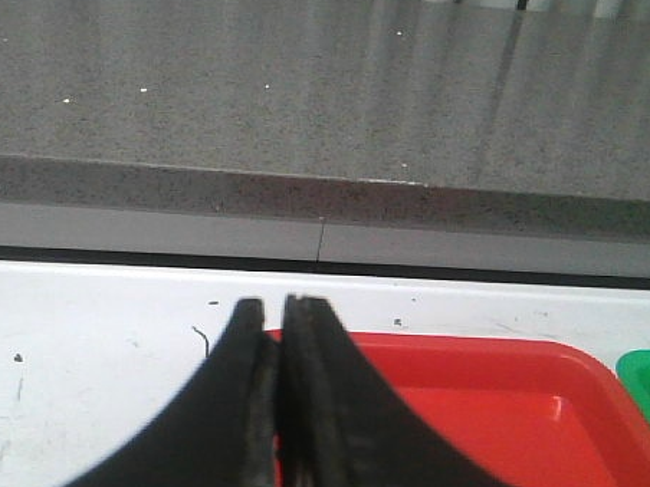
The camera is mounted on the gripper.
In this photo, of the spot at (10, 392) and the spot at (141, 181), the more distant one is the spot at (141, 181).
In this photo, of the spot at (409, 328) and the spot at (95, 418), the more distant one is the spot at (409, 328).
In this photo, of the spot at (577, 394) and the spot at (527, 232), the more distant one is the spot at (527, 232).
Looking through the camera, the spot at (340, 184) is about 22.1 in away.
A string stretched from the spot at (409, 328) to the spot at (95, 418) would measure 9.8 in.
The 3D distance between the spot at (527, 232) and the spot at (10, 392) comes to 16.5 in.
